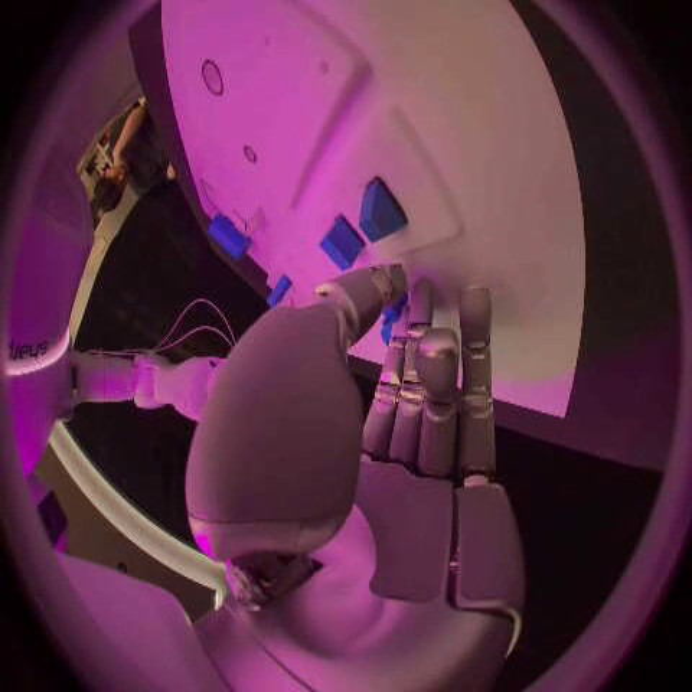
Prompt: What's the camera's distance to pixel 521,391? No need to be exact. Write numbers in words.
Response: Thirteen centimetres.

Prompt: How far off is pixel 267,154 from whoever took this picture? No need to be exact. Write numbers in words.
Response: Nine centimetres.

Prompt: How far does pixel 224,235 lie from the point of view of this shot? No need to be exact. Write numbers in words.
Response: Twenty-two centimetres.

